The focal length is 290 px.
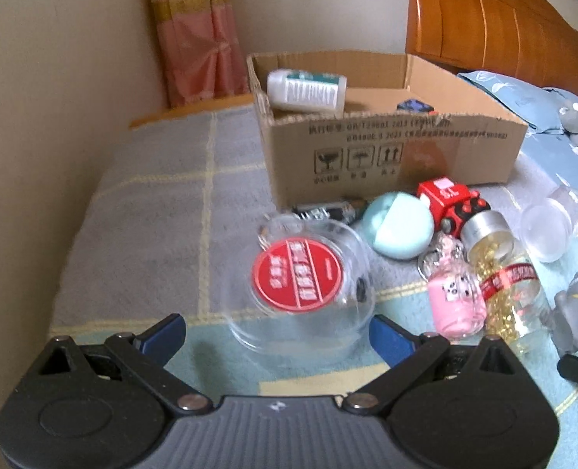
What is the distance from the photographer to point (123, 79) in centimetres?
45.8

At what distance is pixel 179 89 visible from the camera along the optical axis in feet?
2.468

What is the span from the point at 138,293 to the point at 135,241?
51 mm

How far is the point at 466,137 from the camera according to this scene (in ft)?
0.643

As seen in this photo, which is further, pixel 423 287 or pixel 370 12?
pixel 370 12

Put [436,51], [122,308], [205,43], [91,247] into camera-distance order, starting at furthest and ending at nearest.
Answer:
[436,51], [205,43], [91,247], [122,308]

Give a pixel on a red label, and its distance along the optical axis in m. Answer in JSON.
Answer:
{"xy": [300, 275], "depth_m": 0.139}

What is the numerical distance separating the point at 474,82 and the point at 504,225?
1.095 metres

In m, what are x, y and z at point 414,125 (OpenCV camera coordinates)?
(0.091, -0.079, 0.184)

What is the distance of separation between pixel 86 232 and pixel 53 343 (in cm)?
17.9

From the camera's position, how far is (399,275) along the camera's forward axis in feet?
0.601

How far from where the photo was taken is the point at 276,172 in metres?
0.195

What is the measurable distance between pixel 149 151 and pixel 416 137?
0.916 feet

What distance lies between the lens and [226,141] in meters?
0.303

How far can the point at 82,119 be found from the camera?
0.315 meters

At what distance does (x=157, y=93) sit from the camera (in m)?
0.690

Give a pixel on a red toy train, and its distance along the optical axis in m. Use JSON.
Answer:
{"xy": [451, 206], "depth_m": 0.192}

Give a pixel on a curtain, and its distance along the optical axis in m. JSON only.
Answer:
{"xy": [195, 47], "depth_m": 0.664}

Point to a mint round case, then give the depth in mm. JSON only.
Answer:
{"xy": [401, 231], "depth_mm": 183}

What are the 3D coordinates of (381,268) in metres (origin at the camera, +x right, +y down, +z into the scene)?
(0.062, 0.022, 0.187)

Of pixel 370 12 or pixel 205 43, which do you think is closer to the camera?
pixel 205 43

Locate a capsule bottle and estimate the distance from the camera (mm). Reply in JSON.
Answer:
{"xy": [506, 283], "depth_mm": 131}

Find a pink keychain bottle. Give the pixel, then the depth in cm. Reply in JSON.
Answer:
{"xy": [455, 302], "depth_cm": 14.3}
